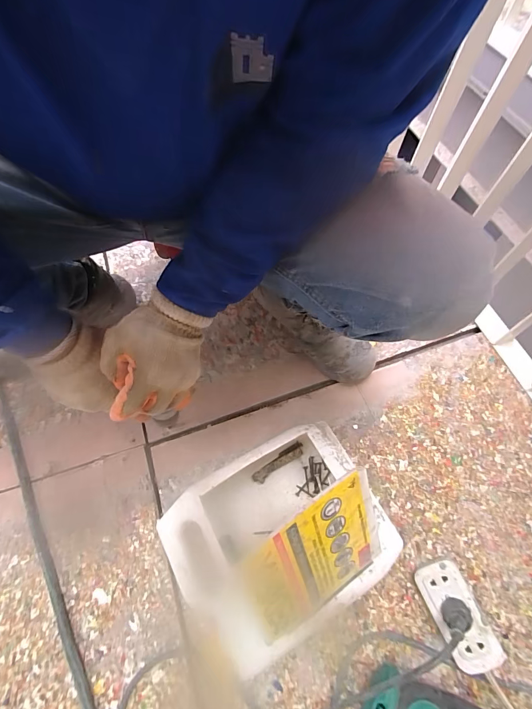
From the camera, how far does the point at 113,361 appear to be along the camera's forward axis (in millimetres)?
330

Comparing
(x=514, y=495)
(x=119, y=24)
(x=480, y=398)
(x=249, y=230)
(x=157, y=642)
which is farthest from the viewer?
(x=480, y=398)

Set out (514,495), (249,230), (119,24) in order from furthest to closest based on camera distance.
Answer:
1. (514,495)
2. (249,230)
3. (119,24)

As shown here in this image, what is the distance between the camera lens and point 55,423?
555mm

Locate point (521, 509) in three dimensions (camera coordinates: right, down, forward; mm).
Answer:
(387, 234, 521)

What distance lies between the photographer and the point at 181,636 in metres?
0.436

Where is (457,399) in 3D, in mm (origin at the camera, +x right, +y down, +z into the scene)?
(331, 78, 594)

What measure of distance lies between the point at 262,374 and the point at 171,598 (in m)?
0.348

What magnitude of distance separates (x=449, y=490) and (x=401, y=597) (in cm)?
16.8

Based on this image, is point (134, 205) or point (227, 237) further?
point (134, 205)

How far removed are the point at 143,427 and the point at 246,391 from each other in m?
0.177

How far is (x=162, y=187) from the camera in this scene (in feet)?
0.980

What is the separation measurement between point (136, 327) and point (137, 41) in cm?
21.4

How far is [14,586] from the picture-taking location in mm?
454

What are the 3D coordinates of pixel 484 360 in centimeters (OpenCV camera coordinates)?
(39.8, 1.1, 62.7)

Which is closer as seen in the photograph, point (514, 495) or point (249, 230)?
point (249, 230)

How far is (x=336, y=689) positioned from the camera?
0.421 m

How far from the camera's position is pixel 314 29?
0.165 m

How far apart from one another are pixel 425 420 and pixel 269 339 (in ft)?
0.993

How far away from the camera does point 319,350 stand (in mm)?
580

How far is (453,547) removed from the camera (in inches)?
19.51

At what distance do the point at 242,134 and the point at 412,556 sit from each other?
55.6 centimetres

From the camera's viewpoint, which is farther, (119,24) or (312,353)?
(312,353)
